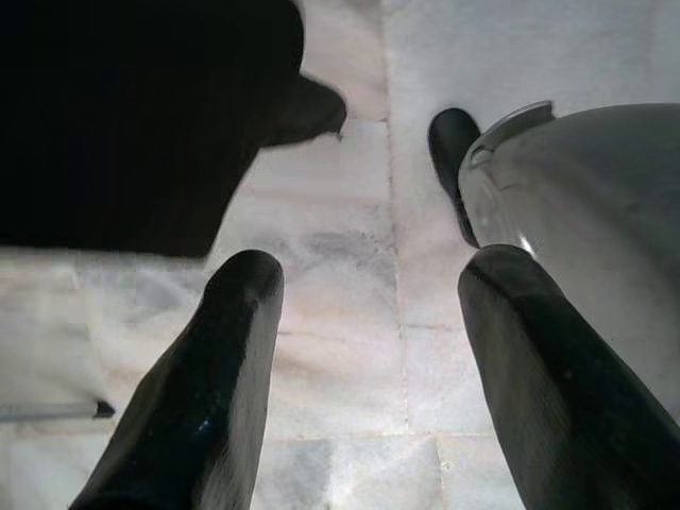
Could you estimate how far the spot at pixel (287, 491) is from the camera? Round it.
0.75 metres
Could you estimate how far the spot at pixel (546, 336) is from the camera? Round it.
0.07 metres
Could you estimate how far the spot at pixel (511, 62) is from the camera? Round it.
0.52 metres
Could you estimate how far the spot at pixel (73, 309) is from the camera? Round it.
0.72 metres
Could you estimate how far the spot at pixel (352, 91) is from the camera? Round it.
0.56 metres
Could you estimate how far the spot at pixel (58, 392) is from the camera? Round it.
0.78 metres
